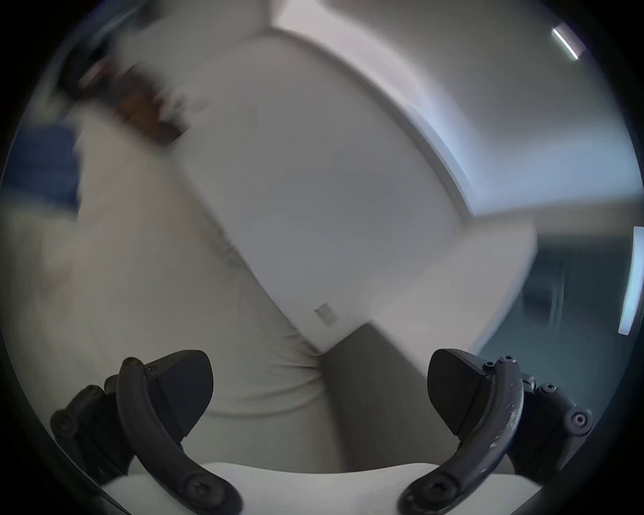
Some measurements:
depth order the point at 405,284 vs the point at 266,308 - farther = point at 405,284
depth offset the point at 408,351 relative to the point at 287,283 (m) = -0.4
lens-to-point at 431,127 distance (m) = 1.4
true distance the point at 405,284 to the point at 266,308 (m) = 1.1
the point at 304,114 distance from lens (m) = 1.3
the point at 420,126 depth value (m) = 1.4
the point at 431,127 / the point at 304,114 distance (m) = 1.3
